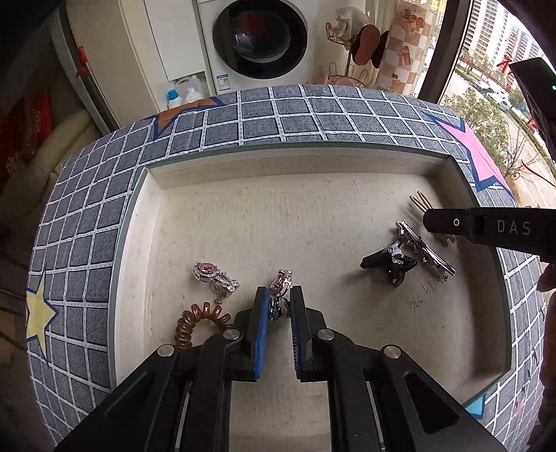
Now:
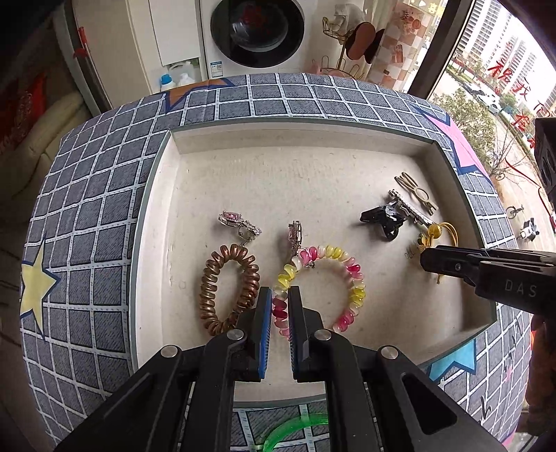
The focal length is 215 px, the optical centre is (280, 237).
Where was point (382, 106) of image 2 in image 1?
[390, 116]
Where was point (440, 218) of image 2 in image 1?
[455, 251]
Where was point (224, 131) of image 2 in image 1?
[203, 164]
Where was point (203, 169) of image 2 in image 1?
[183, 208]
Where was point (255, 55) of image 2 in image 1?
[261, 66]
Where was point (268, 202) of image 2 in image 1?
[249, 247]
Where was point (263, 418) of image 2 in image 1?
out of view
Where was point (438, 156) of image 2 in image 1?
[453, 173]
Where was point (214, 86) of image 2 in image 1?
[203, 107]
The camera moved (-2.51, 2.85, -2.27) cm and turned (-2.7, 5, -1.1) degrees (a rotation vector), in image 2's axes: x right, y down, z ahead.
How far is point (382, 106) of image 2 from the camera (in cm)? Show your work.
Same point in image 1: (390, 116)
Lens distortion: too large to triangulate
Estimated depth ≈ 25.7 cm
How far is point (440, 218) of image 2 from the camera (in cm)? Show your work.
Same point in image 1: (455, 251)
Lens distortion: too large to triangulate
Estimated depth ≈ 18.1 cm
